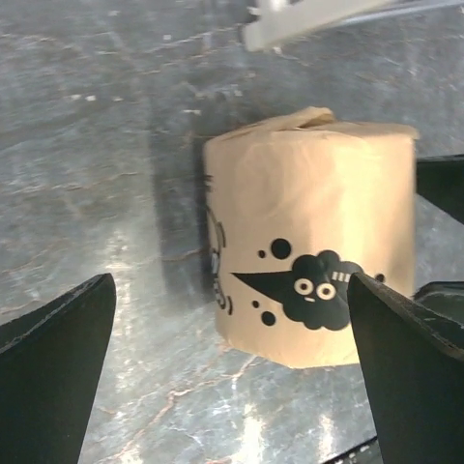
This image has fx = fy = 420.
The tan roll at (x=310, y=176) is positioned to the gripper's right.
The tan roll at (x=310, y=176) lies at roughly 17.9 cm from the camera.
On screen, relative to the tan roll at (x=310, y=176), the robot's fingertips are lower.
